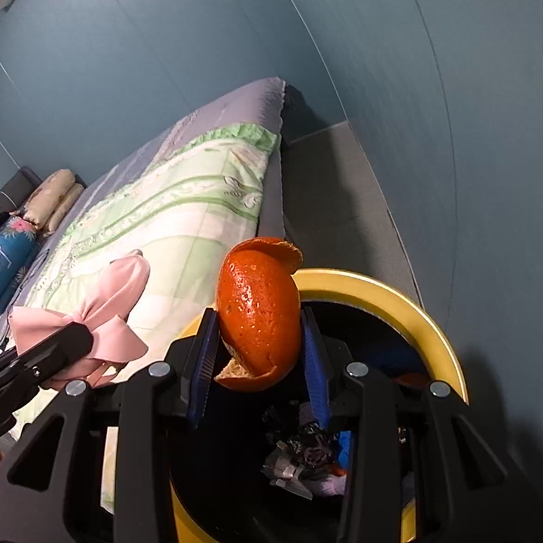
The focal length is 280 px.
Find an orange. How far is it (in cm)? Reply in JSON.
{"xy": [258, 298], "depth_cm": 10.7}
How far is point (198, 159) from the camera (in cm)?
67.0
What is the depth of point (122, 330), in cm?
13.0
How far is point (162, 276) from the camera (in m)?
0.406
